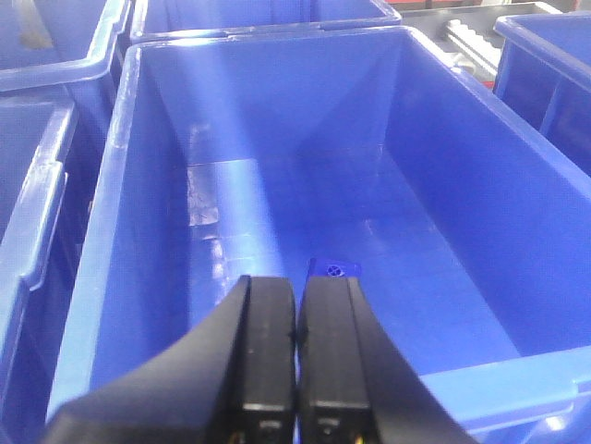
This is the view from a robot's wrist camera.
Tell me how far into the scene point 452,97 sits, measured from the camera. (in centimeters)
47.9 cm
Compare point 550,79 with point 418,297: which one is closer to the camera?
point 418,297
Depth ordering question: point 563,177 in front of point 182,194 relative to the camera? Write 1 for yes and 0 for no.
1
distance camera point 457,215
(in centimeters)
48.8 cm
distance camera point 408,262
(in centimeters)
49.3 cm
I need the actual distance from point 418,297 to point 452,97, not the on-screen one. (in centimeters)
20.9 cm
